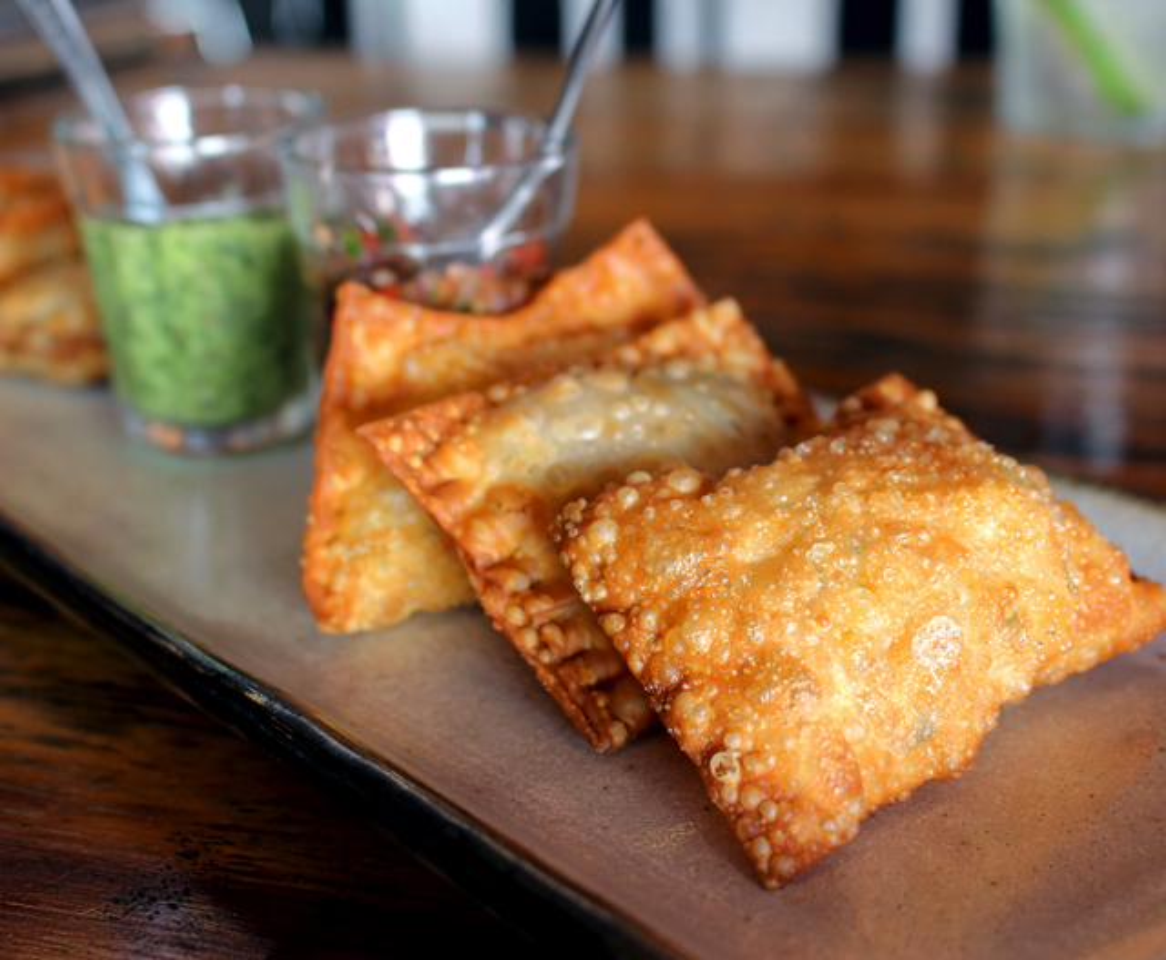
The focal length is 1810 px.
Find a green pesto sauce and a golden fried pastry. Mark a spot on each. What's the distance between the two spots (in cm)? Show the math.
Green pesto sauce: pixel (201, 316), depth ≈ 38.5 cm
Golden fried pastry: pixel (571, 458), depth ≈ 31.4 cm
Difference in the image plane ≈ 8.5 cm
Depth difference = 38.5 − 31.4 = 7.1 cm
Straight-line distance = √(difference in the image plane² + depth difference²) = √(8.5² + 7.1²) = 11.1 cm
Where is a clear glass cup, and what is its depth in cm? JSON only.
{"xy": [195, 265], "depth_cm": 37.9}
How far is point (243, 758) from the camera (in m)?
0.306
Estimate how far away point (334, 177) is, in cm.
35.5
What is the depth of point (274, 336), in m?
0.396
